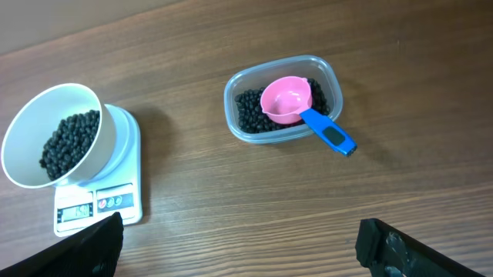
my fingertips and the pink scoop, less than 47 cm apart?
yes
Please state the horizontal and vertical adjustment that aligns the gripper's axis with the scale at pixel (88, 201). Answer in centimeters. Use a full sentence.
Aligning the claw with the scale at pixel (88, 201) in the end effector's frame takes 25.7 cm left and 19.2 cm down.
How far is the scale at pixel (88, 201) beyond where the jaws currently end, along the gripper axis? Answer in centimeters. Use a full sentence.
The forward distance from the fingertips along the tool axis to the scale is 25.3 cm.
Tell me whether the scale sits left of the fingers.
yes
